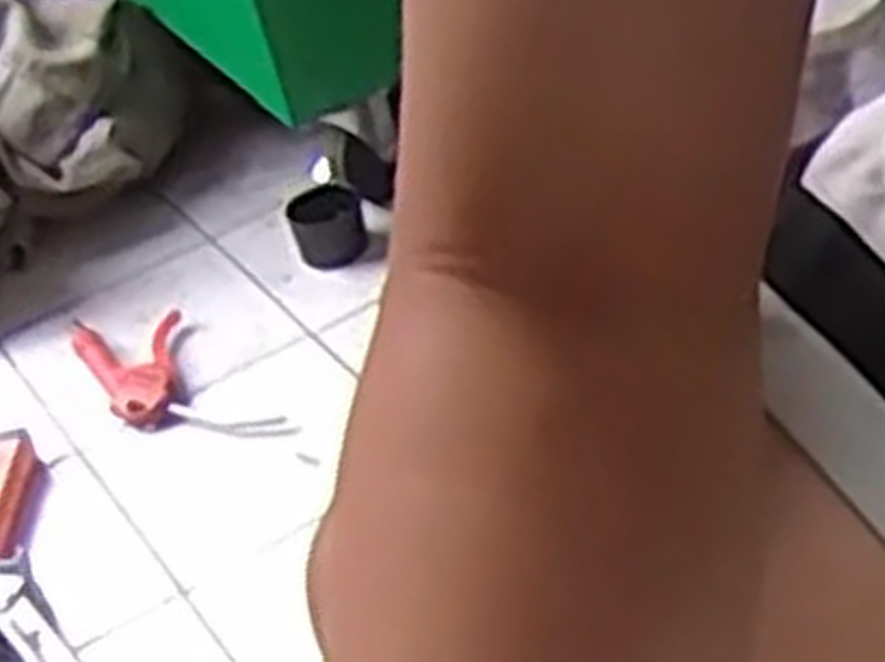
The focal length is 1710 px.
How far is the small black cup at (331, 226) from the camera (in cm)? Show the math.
Opposite edges: (317, 184), (345, 267)
True size ~ 7.2 cm
Size in the image = sqrt((345 - 317)**2 + (267 - 184)**2) = 88 px
Distance from the camera = focal length * true size / size in the image = 1710 * 7.2 / 88 = 139.9 cm
